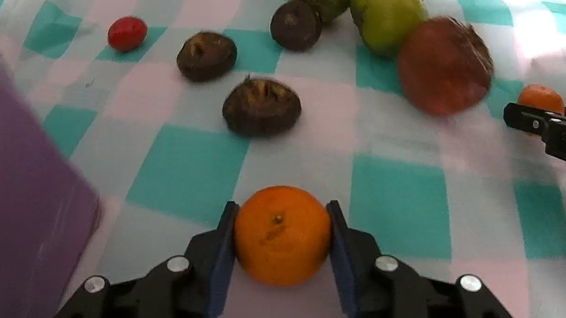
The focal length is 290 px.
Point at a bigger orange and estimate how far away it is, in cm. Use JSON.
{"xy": [281, 228], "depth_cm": 9.2}
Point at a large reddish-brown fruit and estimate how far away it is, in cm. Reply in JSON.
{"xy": [446, 68], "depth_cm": 13.9}
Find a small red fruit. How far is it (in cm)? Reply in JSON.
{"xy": [126, 35], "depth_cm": 20.1}
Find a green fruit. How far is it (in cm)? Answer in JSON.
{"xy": [387, 7], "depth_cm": 17.4}
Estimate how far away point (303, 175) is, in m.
0.145
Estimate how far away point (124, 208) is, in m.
0.129
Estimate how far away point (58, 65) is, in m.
0.210
